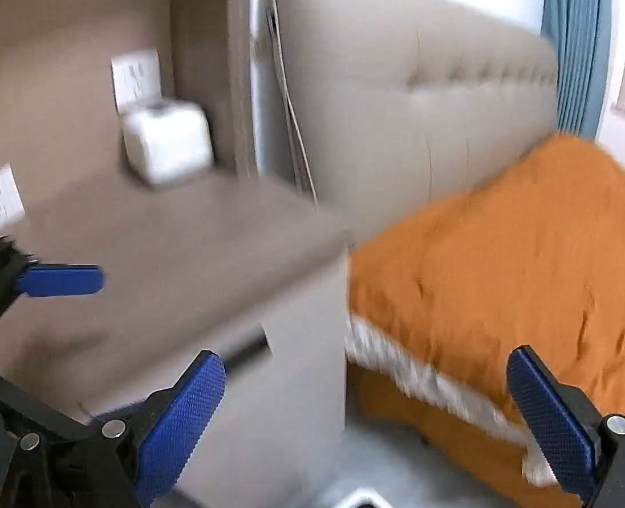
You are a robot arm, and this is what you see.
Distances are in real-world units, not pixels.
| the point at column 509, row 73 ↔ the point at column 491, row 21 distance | 220mm |
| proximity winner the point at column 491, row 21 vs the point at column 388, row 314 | the point at column 388, row 314 |
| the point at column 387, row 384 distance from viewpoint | 749mm |
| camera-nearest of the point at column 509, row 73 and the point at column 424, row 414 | the point at column 424, row 414 |
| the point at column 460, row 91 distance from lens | 818mm |
